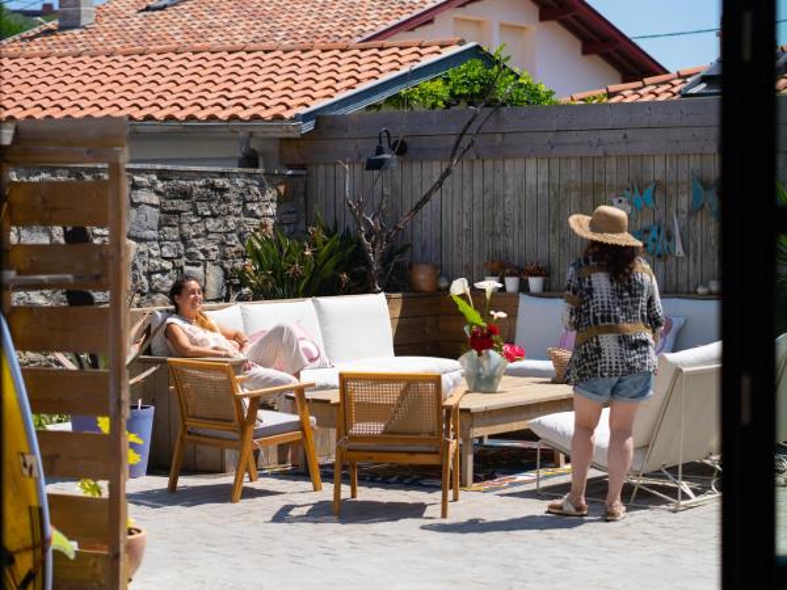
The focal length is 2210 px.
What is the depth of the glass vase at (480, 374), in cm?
1394.0
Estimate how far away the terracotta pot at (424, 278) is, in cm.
1892.7
